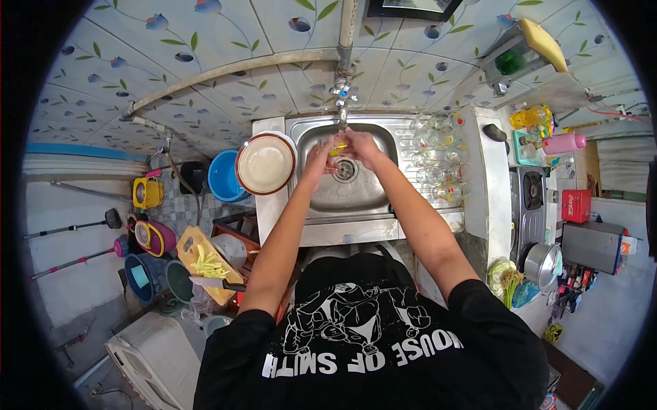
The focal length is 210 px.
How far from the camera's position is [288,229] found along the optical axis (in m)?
0.425

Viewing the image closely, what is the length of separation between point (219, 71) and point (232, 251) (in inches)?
24.46

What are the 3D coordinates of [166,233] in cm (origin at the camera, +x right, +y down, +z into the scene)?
(-150.5, 22.6, 133.3)

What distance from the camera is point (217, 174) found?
116.0cm

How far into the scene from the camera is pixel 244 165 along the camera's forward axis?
649 millimetres

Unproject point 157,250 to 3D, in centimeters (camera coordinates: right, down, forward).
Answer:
(-142.6, 33.4, 112.9)

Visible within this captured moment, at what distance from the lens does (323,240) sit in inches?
29.76

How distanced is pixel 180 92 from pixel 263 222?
0.539m

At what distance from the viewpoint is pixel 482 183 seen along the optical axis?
61.5cm

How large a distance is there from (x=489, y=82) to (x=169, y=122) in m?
0.980

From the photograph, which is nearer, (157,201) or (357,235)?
(357,235)

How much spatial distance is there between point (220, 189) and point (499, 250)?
1521mm

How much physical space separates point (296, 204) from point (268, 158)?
30.2 centimetres

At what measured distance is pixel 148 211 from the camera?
1.329 meters

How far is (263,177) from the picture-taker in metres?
0.661

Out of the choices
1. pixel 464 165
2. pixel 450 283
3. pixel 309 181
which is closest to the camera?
pixel 450 283

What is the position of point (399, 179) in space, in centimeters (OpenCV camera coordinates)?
(12.2, -5.8, 42.7)

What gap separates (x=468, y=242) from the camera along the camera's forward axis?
742 mm

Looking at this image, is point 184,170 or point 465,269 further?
point 184,170

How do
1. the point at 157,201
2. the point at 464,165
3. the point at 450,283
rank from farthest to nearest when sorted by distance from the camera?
the point at 157,201 > the point at 464,165 > the point at 450,283

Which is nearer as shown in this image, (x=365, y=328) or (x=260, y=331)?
(x=260, y=331)

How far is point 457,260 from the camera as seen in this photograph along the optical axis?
11.59 inches

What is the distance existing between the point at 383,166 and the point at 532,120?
1078 mm
